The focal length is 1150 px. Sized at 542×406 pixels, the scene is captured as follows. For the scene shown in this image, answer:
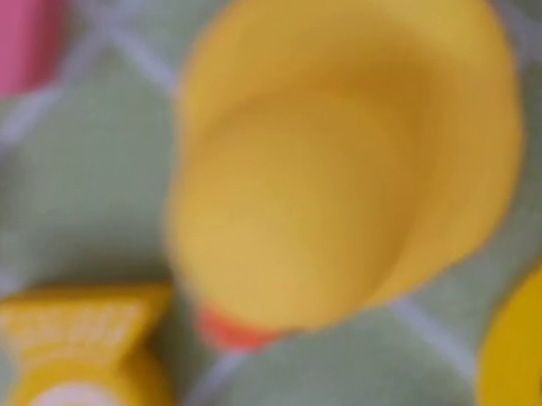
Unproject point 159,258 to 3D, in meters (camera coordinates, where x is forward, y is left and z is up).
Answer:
(0.177, 0.017, -0.008)

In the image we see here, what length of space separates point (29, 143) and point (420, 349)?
0.068 m

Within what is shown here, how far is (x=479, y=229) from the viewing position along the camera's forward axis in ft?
0.527

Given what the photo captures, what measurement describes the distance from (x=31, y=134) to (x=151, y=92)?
0.020m

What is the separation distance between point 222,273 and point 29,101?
5.8cm

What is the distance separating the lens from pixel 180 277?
0.580 feet

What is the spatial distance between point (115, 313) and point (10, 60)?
0.039 meters

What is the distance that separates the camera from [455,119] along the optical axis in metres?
0.155

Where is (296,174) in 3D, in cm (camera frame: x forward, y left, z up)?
(13.8, -0.3, 0.3)

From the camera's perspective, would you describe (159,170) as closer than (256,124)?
No

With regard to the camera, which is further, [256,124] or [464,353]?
[464,353]

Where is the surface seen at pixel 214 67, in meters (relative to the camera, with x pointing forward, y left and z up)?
(0.159, 0.008, 0.019)

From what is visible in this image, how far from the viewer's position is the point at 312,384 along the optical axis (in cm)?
17.5

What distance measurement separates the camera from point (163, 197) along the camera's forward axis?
0.579 feet

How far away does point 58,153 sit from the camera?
0.585 feet

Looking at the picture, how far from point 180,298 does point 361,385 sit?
31mm

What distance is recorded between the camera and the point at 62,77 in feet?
0.582

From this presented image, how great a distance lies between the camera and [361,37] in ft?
0.498

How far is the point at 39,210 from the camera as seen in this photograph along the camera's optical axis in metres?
0.179

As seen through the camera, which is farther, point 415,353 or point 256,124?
point 415,353

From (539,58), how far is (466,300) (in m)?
0.037
